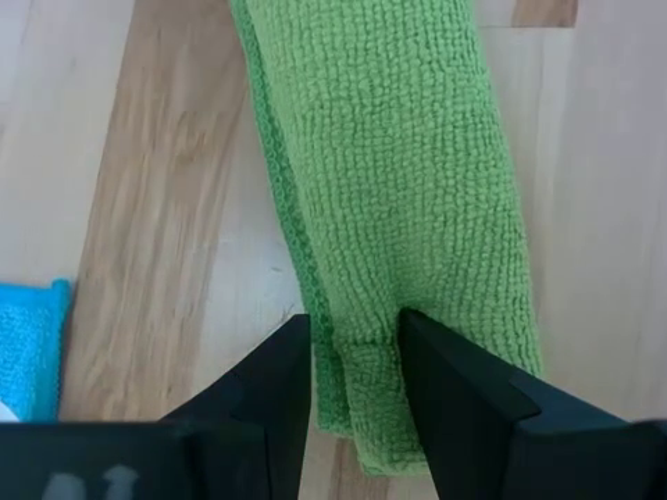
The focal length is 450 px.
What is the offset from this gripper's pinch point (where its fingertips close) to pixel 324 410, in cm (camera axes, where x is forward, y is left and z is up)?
(0.1, 0.7, -1.9)

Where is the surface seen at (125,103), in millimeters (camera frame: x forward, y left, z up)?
(129, 61, 43)

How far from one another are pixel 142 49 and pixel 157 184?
0.133 ft

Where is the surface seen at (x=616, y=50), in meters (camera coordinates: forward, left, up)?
(0.110, -0.067, 0.048)

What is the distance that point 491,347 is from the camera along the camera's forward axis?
0.103 metres

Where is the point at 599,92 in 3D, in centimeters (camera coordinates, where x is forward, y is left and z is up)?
(11.0, -6.3, 3.8)

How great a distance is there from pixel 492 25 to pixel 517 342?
0.080m

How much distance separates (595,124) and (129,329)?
13.2 centimetres

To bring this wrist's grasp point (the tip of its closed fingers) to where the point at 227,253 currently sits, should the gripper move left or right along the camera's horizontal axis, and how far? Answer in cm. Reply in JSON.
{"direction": "left", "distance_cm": 3.4}

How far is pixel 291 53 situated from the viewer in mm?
112

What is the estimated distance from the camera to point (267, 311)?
4.67 inches

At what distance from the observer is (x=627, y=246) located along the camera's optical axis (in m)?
0.106

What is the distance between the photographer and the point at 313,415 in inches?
4.46

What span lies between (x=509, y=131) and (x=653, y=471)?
9.2 cm

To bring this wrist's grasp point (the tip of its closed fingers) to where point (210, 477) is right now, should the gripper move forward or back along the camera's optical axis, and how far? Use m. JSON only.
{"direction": "back", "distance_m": 0.073}

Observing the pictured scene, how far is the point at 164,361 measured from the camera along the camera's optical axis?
0.401 ft

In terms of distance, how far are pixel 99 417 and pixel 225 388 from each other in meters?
0.084

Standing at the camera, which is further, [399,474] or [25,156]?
[25,156]

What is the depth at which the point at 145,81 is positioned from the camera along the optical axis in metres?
0.128

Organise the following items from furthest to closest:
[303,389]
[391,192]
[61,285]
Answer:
1. [61,285]
2. [391,192]
3. [303,389]

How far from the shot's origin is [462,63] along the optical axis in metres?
0.108

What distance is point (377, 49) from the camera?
0.108 m

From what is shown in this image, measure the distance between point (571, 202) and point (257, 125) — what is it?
8.2 centimetres

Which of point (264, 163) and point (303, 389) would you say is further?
point (264, 163)

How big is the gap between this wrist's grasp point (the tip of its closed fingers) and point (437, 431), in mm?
32

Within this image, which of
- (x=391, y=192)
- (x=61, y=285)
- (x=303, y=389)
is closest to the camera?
(x=303, y=389)

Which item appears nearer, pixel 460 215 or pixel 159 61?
pixel 460 215
